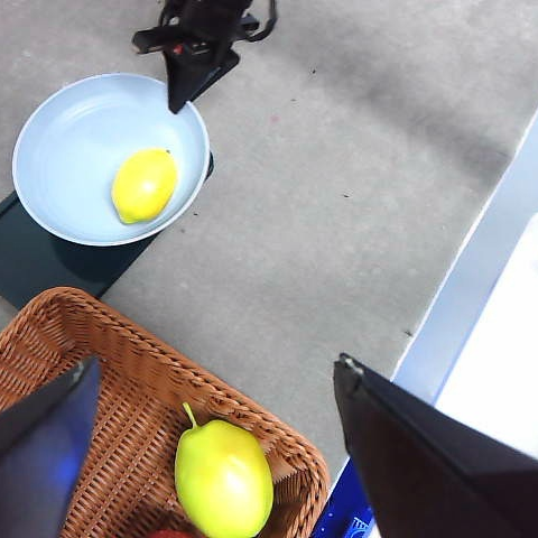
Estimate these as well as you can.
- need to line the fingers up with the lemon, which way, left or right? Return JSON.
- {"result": "left"}
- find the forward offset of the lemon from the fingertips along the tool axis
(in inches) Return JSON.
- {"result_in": 15.8}
